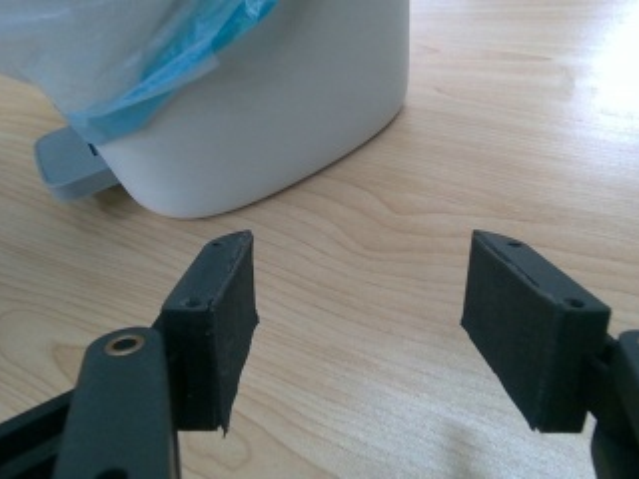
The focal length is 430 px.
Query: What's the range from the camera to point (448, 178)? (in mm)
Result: Roughly 209 millimeters from the viewpoint.
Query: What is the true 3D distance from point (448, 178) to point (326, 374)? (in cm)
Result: Looks like 11.3 centimeters.
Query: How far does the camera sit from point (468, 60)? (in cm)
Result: Somewhere near 28.5 centimeters.
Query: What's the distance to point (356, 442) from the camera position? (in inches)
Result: Maybe 5.3 inches.
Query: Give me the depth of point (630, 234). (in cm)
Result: 16.9 centimeters from the camera.
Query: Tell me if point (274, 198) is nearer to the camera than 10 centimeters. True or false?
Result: false
